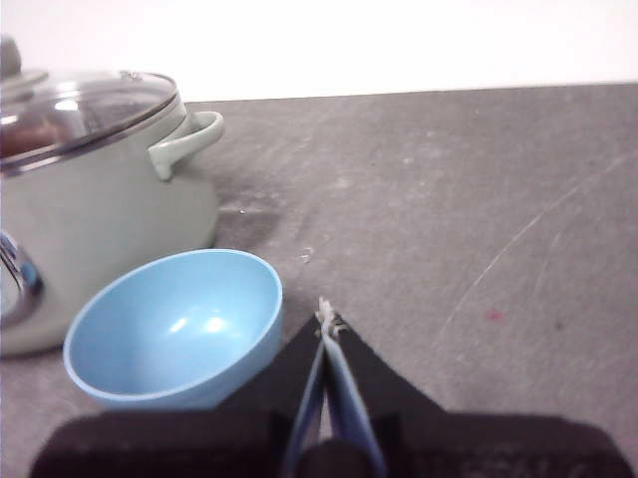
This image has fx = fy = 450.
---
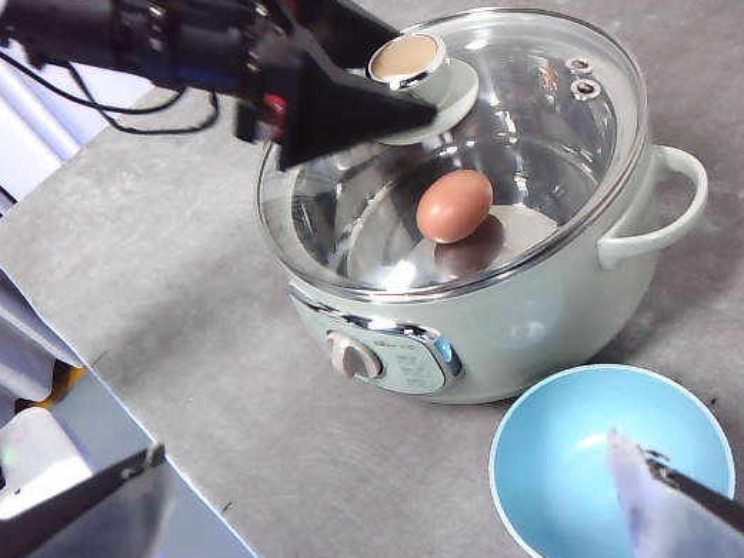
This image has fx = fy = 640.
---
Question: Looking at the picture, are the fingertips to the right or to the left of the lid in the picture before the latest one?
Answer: right

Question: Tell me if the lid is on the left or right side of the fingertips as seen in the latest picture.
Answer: right

